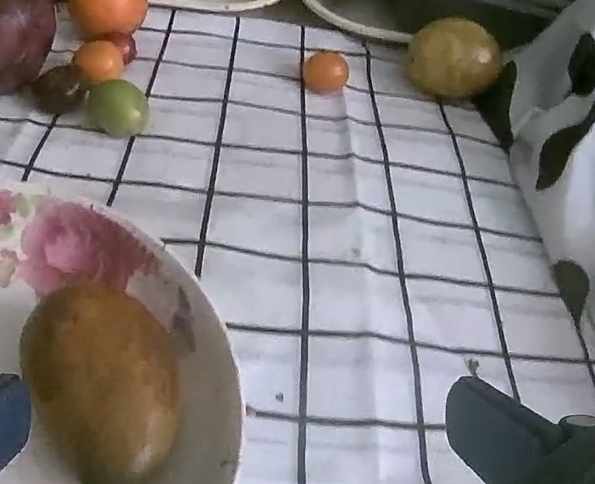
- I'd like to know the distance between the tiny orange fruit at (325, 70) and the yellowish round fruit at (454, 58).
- I'd say 8 cm.
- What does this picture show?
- A gripper's fingers reach over a table with a checked cloth, a flowered plate holding a yellowish-brown oval item, and various fruits near the back.
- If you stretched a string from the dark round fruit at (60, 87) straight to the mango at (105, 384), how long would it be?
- My estimate is 20 cm.
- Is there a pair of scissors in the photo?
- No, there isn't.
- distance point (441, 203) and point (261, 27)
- 19 cm
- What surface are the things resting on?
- They are on a white cloth with a grid of dark lines.
